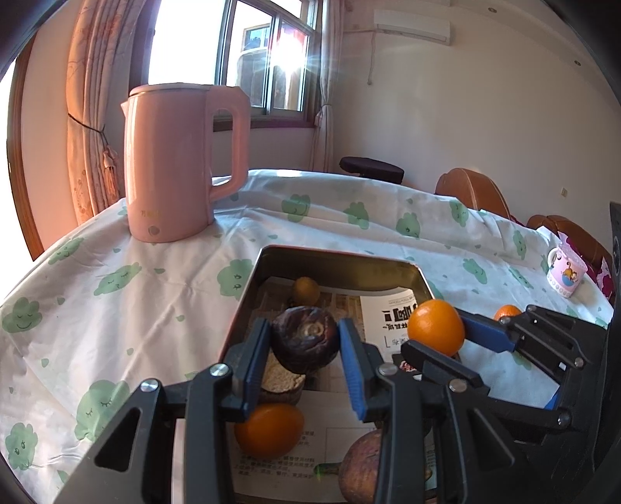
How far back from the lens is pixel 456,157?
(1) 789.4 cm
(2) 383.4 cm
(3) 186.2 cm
3
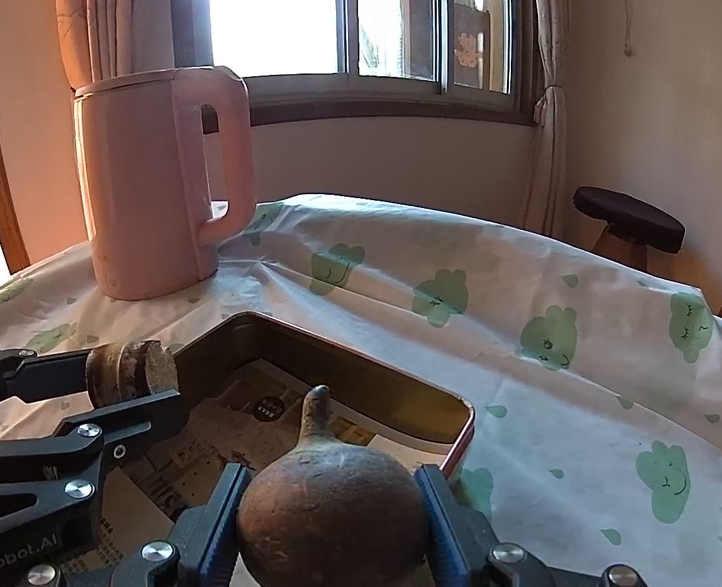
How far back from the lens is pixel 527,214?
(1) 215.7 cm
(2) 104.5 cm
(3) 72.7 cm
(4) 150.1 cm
1
